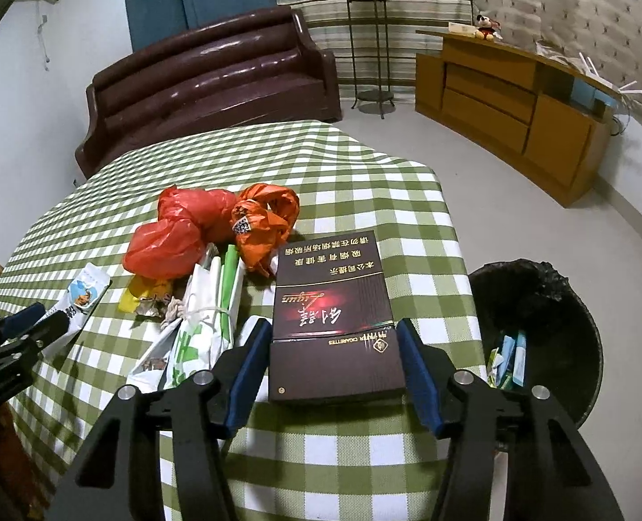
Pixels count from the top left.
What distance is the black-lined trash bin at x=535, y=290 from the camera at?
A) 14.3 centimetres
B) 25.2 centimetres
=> B
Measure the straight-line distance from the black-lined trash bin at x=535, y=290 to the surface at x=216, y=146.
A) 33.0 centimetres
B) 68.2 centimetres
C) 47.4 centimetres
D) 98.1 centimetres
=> C
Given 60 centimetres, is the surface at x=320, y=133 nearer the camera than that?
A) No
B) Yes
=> B
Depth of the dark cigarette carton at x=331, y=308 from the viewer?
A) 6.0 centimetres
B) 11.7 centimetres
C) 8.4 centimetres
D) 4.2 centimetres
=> B
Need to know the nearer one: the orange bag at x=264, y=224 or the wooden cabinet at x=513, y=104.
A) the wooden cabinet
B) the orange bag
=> B
